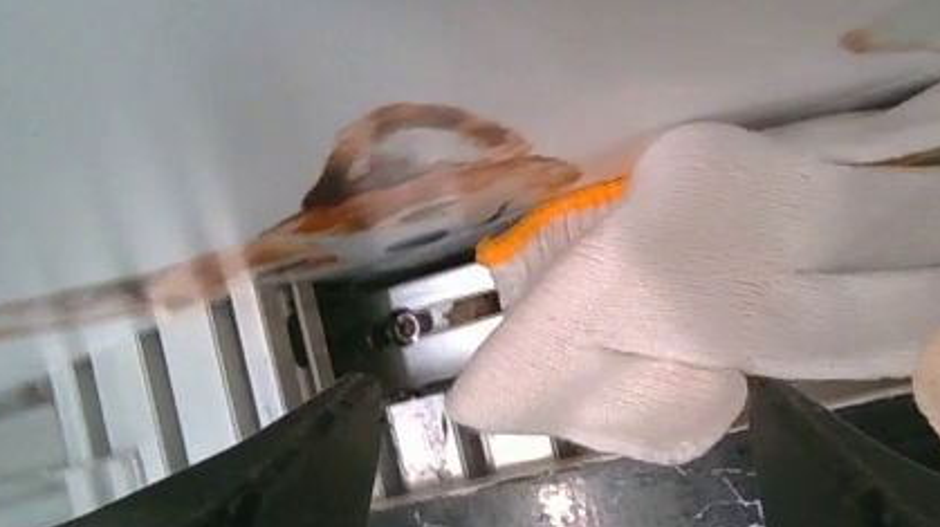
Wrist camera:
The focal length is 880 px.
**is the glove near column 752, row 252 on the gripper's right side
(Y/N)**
Y

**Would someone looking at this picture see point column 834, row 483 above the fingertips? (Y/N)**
N.

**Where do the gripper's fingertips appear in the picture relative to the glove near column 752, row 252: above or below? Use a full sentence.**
In the picture, the gripper's fingertips are below the glove near column 752, row 252.

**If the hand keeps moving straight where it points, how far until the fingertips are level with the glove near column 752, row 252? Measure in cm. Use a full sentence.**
Along where the gripper points, the separation between its tips and the glove near column 752, row 252 is 6.4 centimetres.

